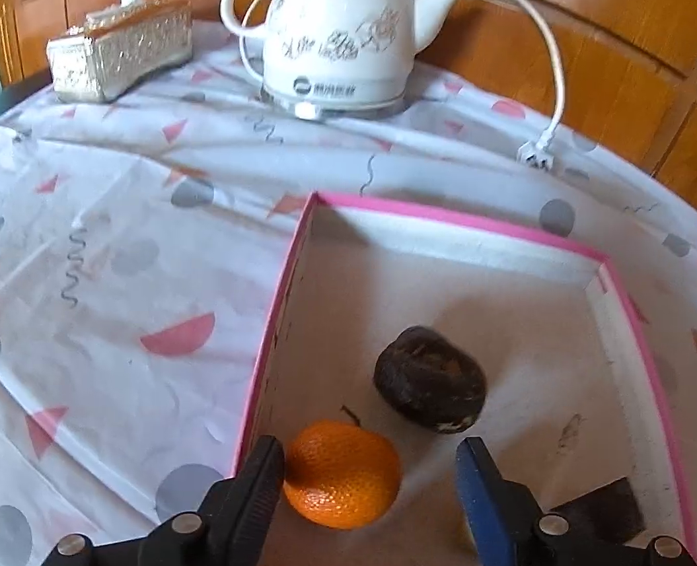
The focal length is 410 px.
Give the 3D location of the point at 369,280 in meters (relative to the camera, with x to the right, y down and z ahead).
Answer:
(0.011, -0.001, 0.215)

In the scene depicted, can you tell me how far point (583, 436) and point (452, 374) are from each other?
86 mm

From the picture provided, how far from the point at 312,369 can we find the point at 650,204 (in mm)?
404

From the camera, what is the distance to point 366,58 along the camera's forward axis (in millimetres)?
319

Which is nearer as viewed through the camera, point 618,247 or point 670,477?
point 670,477

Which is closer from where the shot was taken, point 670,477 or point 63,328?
point 670,477

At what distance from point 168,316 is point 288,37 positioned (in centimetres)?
27.0

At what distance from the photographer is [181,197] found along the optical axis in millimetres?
254

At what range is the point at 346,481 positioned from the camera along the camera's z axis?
0.365 ft

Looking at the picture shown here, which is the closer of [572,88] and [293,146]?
[293,146]

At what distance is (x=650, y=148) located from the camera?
1.163ft

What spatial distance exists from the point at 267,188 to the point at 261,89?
196 mm

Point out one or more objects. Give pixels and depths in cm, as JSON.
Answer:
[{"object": "pink-rimmed tray", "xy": [266, 354], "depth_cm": 15.0}, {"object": "dark fruit", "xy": [431, 377], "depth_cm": 14.4}]

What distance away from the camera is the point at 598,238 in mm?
277

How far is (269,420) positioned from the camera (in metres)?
0.154

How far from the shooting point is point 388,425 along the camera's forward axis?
6.26 inches

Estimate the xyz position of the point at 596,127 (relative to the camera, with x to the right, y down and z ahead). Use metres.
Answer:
(0.277, -0.189, 0.379)

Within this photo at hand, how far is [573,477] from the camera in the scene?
14.8 cm
